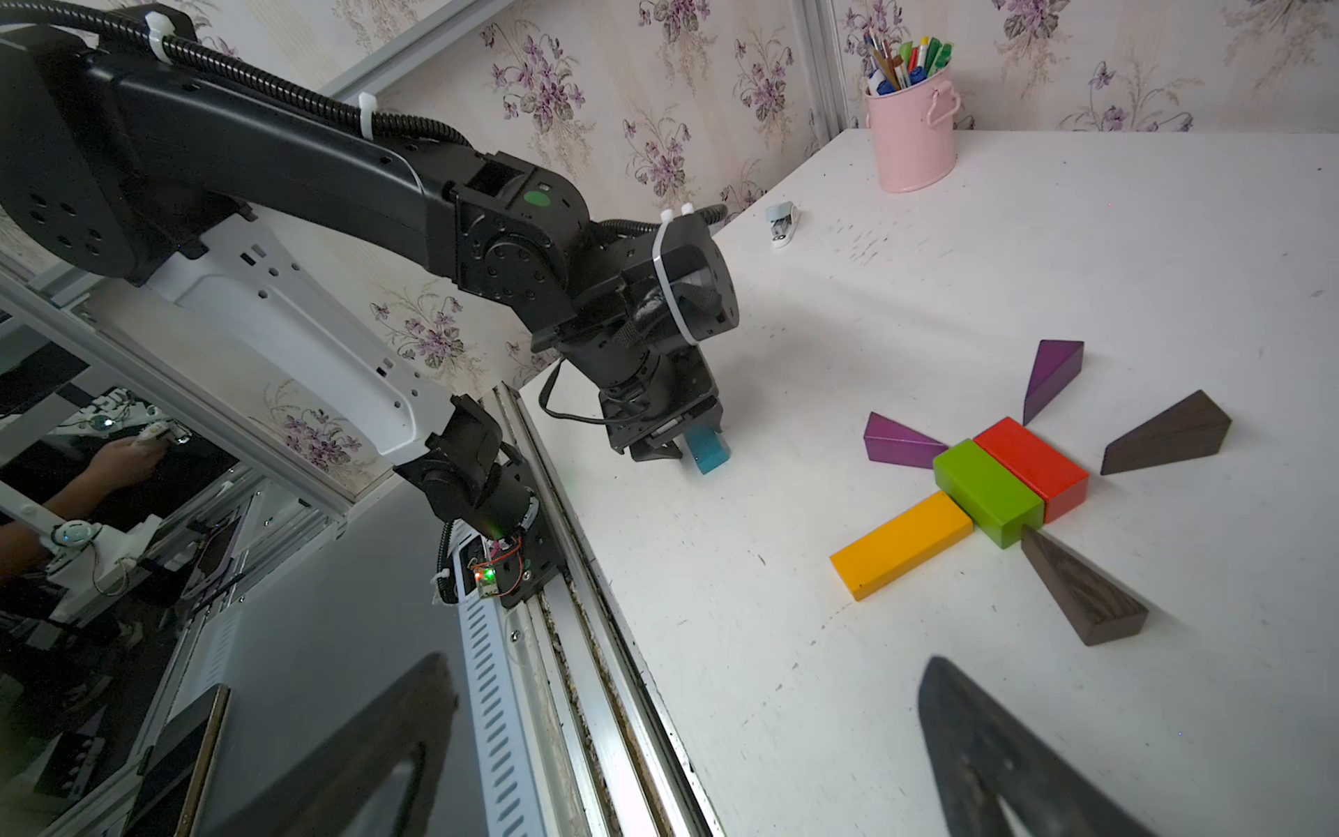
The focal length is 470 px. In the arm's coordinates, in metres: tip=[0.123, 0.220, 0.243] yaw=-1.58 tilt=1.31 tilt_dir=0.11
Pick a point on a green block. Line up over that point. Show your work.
Green block: at (987, 492)
Where the gripper would land: below the image
Offset right in the image: about 0.123 m
Offset up in the image: about 0.158 m
Image right, in the arm's axes = (cos(yaw), sin(yaw)) = (cos(-1.58), sin(-1.58)) = (-0.009, -1.000)
Image up, in the arm's axes = (-sin(yaw), cos(yaw)) = (1.000, -0.009)
Move = offset right * image right + offset up * image up = 0.123 * (-0.009, -1.000) + 0.158 * (1.000, -0.009) = (0.157, -0.124) m
Target = tip + move = (0.123, 0.220) + (0.157, -0.124) = (0.280, 0.096) m
Length of the move = sqrt(0.157^2 + (-0.124)^2) = 0.200 m
Lined up before moving (within 0.02 m)? 0.200 >= 0.02, so no
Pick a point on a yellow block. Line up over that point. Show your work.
Yellow block: at (932, 524)
Where the gripper would land: below the image
Offset right in the image: about 0.087 m
Offset up in the image: about 0.155 m
Image right, in the arm's axes = (cos(yaw), sin(yaw)) = (cos(-1.58), sin(-1.58)) = (-0.009, -1.000)
Image up, in the arm's axes = (-sin(yaw), cos(yaw)) = (1.000, -0.009)
Move = offset right * image right + offset up * image up = 0.087 * (-0.009, -1.000) + 0.155 * (1.000, -0.009) = (0.154, -0.088) m
Target = tip + move = (0.123, 0.220) + (0.154, -0.088) = (0.277, 0.132) m
Length of the move = sqrt(0.154^2 + (-0.088)^2) = 0.177 m
Lined up before moving (within 0.02 m)? 0.177 >= 0.02, so no
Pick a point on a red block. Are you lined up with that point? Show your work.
Red block: at (1020, 451)
Where the gripper would land: below the image
Offset right in the image: about 0.151 m
Offset up in the image: about 0.179 m
Image right, in the arm's axes = (cos(yaw), sin(yaw)) = (cos(-1.58), sin(-1.58)) = (-0.009, -1.000)
Image up, in the arm's axes = (-sin(yaw), cos(yaw)) = (1.000, -0.009)
Move = offset right * image right + offset up * image up = 0.151 * (-0.009, -1.000) + 0.179 * (1.000, -0.009) = (0.178, -0.153) m
Target = tip + move = (0.123, 0.220) + (0.178, -0.153) = (0.301, 0.067) m
Length of the move = sqrt(0.178^2 + (-0.153)^2) = 0.235 m
Lined up (within 0.02 m)? 0.235 >= 0.02, so no
